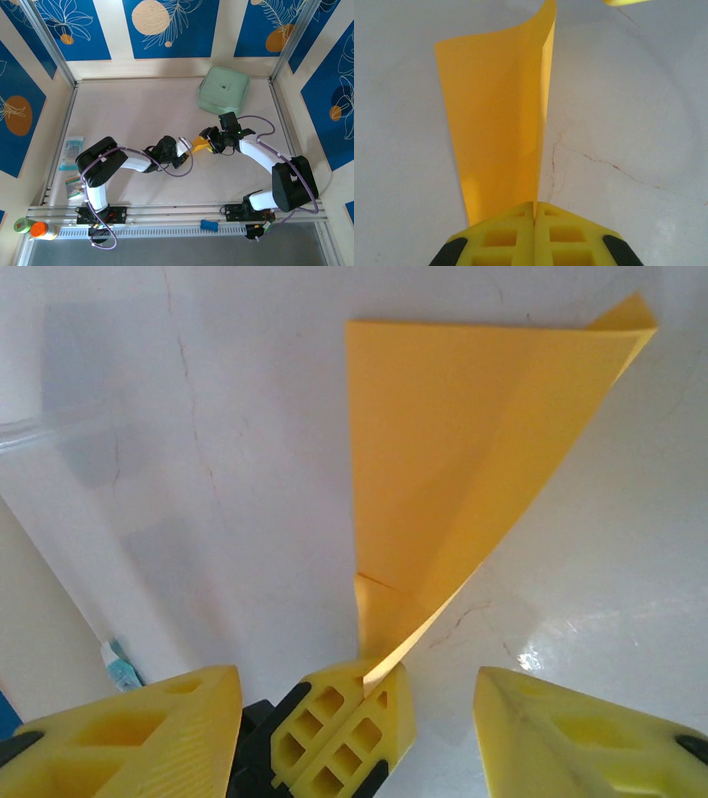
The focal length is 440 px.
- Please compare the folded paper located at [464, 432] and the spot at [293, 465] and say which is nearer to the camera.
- In the depth comparison of the folded paper located at [464, 432] and the spot at [293, 465], the closer one is the folded paper located at [464, 432].
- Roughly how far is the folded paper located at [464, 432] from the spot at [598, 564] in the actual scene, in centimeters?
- Going straight from the folded paper located at [464, 432] to the spot at [598, 564] covers 5.6 cm.
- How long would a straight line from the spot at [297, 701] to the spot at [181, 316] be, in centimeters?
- A string stretched from the spot at [297, 701] to the spot at [181, 316] would measure 17.8 cm.
